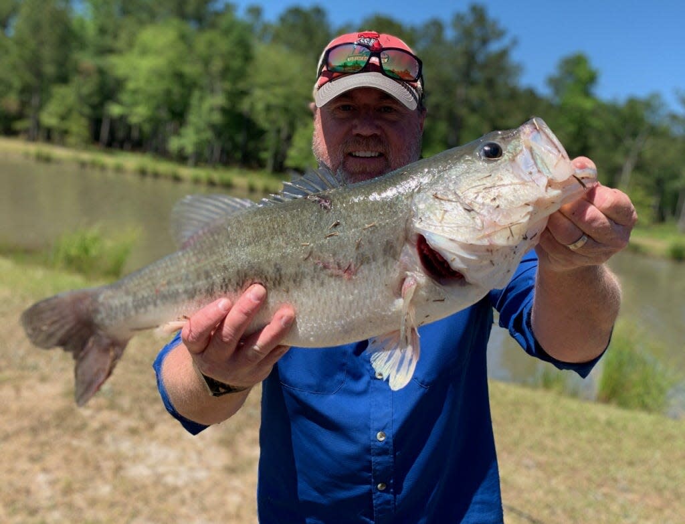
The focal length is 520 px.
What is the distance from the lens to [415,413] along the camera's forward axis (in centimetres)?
199

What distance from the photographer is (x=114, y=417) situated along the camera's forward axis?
488cm

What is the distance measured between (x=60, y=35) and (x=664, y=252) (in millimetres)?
50735

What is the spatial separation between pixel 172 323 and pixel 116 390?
3.88 m

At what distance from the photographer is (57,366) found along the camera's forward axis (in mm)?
5598

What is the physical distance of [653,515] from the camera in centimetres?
445

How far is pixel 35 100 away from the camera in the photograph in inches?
1860

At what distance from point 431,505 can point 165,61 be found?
5019 cm

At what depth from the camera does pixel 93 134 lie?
5172 cm

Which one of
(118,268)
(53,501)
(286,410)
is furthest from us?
(118,268)

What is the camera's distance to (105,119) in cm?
5109

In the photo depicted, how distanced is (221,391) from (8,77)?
5629cm

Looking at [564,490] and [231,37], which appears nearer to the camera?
[564,490]

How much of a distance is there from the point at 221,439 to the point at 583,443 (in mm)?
3814

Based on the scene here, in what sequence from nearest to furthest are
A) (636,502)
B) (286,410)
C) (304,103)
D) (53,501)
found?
(286,410), (53,501), (636,502), (304,103)

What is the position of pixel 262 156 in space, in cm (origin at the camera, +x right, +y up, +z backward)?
(-751, 993, -4916)

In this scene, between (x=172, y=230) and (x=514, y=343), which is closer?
(x=172, y=230)

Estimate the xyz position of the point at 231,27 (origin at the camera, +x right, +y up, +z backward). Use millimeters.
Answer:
(-10354, 21828, -48656)

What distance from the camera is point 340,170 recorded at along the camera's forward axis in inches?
94.0

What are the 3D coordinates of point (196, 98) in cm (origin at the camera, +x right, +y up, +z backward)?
(-1311, 1470, -4694)

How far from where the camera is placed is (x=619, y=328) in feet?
26.4

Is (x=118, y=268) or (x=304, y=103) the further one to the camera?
(x=304, y=103)

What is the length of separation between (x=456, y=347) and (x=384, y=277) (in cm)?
53
